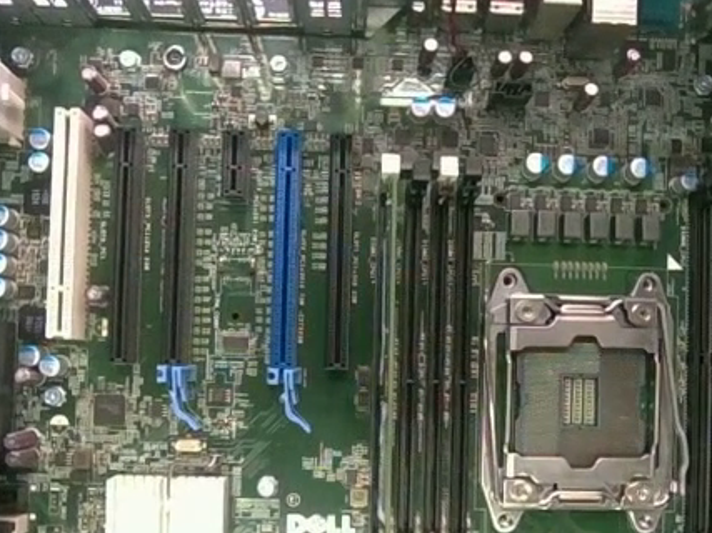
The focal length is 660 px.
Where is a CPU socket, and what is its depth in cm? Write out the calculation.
Pixel: (581, 432)
Edges: (583, 297), (583, 510)
Size in pixels = 510 - 297 = 213 px
Real size ~ 8.4 cm
Depth = focal length * real size / size in pixels = 660 * 8.4 / 213 = 26.0 cm
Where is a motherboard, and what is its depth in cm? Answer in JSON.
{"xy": [432, 295], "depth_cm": 25.9}
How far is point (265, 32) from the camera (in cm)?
26.0
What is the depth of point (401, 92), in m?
0.26
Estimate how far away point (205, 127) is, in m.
0.26
